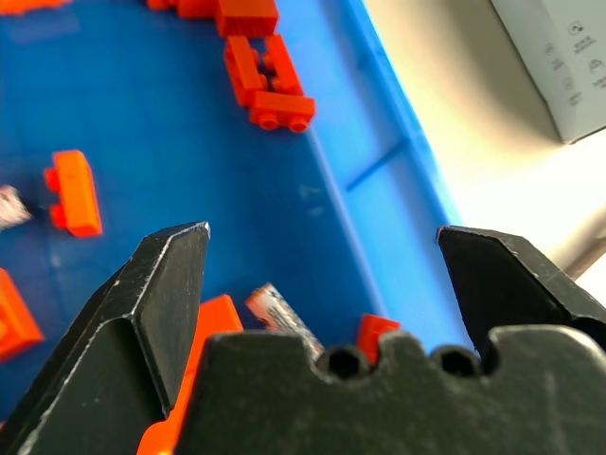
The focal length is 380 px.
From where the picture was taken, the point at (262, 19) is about 0.193 m away.
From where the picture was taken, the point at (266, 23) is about 0.195 m away.
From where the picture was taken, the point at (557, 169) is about 0.233 m away.
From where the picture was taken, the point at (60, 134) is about 0.162 m away.
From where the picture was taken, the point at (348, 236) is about 0.181 m away.
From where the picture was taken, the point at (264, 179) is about 0.183 m away.
